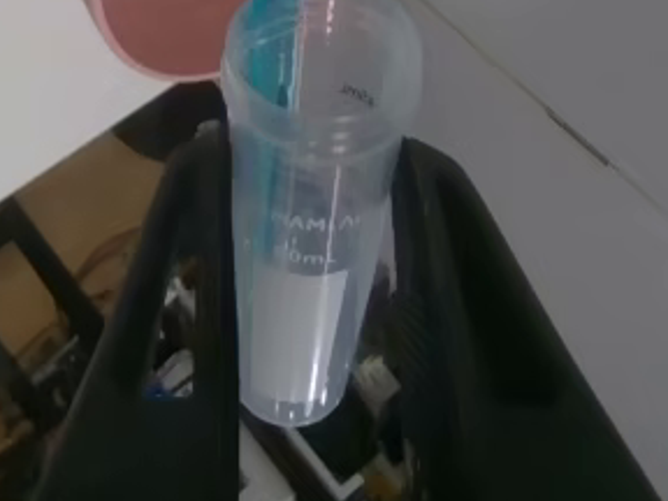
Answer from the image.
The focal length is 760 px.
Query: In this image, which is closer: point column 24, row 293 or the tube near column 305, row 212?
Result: The tube near column 305, row 212 is in front.
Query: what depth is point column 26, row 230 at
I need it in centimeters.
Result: Its depth is about 90.6 cm.
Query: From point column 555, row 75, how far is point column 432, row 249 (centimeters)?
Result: My estimate is 34.3 cm.
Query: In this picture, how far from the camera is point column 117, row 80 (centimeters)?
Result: Roughly 37.0 cm from the viewpoint.
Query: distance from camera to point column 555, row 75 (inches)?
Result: 16.4 in, roughly.
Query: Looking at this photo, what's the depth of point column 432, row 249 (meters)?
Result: The depth is 0.104 m.
